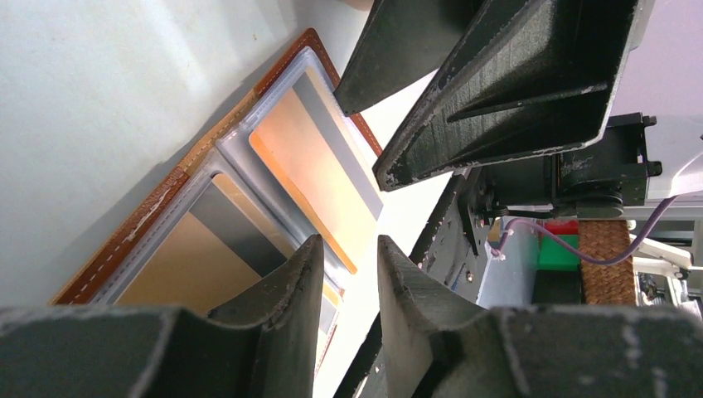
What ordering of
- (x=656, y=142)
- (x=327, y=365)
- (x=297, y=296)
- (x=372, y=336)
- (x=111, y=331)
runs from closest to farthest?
(x=111, y=331)
(x=297, y=296)
(x=327, y=365)
(x=372, y=336)
(x=656, y=142)

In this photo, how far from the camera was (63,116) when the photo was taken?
0.091m

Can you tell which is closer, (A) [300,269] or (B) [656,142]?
(A) [300,269]

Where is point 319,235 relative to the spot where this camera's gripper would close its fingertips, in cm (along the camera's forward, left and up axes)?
(0.2, 1.3, 0.3)

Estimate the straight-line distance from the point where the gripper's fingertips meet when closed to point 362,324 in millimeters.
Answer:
75

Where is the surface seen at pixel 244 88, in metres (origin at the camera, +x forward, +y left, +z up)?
(0.139, 0.043, 0.044)

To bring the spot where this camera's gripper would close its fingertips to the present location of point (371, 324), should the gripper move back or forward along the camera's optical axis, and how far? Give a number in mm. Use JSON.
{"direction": "forward", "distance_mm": 61}

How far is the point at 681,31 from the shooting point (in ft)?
1.638

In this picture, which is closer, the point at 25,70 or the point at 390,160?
the point at 25,70

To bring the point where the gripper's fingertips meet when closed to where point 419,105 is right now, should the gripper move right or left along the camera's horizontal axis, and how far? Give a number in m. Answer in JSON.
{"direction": "right", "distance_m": 0.024}

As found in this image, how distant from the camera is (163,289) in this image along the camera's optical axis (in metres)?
0.102

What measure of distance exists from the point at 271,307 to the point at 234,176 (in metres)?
0.062

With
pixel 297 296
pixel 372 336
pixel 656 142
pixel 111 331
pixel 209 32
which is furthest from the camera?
pixel 656 142

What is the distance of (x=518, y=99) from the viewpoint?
0.116 meters

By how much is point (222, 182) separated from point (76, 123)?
0.042 metres

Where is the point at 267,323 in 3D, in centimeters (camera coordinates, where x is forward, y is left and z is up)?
(6.1, 1.5, -2.1)

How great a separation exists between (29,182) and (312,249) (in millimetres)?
78

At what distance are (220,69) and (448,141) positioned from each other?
0.087 meters

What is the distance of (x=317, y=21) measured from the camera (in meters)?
0.177

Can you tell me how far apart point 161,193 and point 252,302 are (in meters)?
0.053

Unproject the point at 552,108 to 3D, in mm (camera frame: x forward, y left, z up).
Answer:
(129, -73, 34)

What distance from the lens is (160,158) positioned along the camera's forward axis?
4.38 inches

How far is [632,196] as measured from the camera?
31.2cm

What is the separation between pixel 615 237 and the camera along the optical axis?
63.1 centimetres

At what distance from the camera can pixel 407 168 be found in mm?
131

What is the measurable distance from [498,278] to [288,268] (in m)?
0.409

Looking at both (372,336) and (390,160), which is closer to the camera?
(390,160)
